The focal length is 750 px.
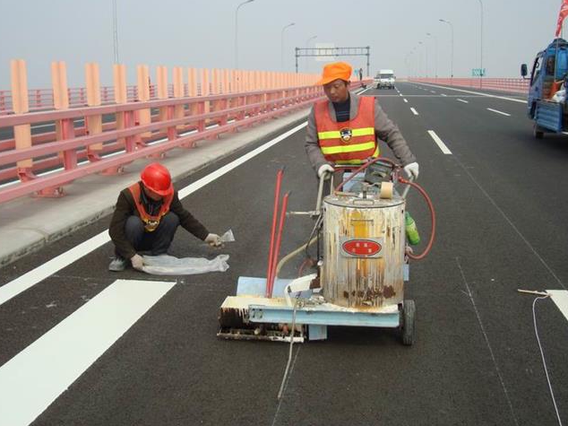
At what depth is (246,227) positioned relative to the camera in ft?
26.2

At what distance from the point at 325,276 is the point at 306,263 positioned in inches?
26.6

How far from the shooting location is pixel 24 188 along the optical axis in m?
7.79

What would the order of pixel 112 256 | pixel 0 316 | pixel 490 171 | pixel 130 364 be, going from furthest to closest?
pixel 490 171 > pixel 112 256 > pixel 0 316 > pixel 130 364

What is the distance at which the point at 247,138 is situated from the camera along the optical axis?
17.7m

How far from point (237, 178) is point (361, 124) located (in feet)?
21.5

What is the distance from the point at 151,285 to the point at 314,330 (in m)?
1.74

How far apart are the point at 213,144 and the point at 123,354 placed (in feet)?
38.4

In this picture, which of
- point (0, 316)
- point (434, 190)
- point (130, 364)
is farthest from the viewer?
point (434, 190)

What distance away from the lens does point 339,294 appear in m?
4.44

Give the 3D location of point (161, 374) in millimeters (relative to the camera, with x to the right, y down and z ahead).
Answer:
(-672, 885, 4130)

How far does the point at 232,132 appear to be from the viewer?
750 inches

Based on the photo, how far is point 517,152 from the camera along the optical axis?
1548 centimetres

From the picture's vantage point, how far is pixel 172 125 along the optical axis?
1299 centimetres

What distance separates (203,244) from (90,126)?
12.3 ft

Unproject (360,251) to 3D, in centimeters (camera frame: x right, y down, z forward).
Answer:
(44, 22, 435)

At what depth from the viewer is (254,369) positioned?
13.9ft

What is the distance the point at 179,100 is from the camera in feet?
43.6

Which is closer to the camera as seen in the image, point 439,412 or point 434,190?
point 439,412

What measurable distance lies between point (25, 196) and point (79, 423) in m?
5.91

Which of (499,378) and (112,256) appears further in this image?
(112,256)

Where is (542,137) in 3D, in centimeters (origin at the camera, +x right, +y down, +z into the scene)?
(643, -187, 1872)
